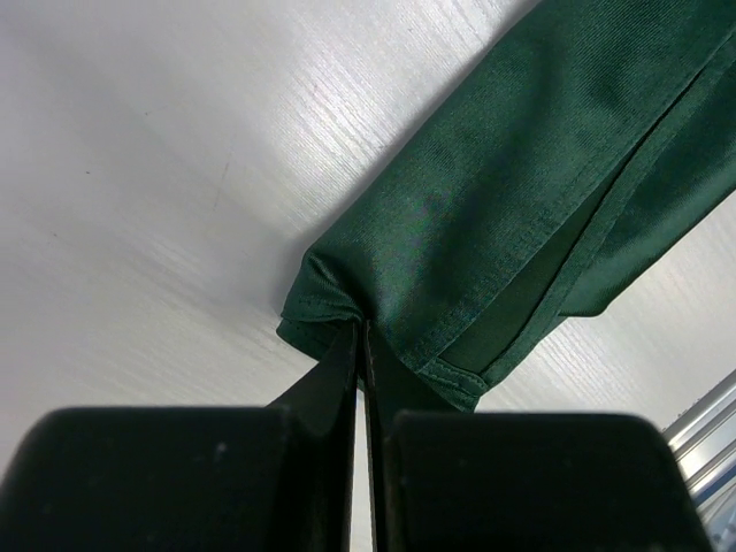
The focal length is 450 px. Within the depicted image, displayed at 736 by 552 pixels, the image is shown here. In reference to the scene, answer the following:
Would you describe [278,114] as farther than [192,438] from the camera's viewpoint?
Yes

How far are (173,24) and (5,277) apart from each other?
9.2 centimetres

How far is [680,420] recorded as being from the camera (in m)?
0.242

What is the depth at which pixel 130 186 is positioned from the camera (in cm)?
13.7

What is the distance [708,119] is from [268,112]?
0.155 m

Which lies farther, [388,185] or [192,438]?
[388,185]

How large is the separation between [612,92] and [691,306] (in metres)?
0.121

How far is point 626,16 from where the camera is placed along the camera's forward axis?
14.2cm

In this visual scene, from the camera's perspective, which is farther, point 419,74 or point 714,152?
point 714,152

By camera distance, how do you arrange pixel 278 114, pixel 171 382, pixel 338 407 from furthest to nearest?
pixel 171 382
pixel 278 114
pixel 338 407

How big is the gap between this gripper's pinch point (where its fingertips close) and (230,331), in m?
0.048

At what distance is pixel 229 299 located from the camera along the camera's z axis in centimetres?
15.7

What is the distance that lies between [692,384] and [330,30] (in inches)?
9.58

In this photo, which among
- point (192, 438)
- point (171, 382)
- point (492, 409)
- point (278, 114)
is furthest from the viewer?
point (492, 409)

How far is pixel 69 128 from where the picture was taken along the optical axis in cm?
12.7

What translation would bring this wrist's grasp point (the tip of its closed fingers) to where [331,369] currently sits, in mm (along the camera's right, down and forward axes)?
(-5, 2, -48)

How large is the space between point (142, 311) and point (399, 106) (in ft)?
0.359

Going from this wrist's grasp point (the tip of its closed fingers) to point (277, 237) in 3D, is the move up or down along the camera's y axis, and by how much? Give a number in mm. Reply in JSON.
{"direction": "up", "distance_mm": 32}

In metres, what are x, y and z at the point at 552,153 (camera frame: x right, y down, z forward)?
(0.062, -0.042, 0.151)

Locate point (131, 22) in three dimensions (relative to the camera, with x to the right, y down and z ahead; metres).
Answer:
(-0.065, -0.070, 0.122)

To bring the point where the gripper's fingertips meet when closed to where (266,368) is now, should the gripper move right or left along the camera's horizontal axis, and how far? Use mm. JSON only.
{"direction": "left", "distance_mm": 36}

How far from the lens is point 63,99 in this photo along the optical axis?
124mm

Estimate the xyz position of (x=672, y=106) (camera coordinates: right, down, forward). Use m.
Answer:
(0.106, -0.060, 0.156)

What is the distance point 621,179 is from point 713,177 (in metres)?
0.039

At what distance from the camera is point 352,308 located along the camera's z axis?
0.505ft

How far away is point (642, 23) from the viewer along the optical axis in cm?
14.4

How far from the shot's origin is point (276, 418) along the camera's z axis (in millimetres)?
34
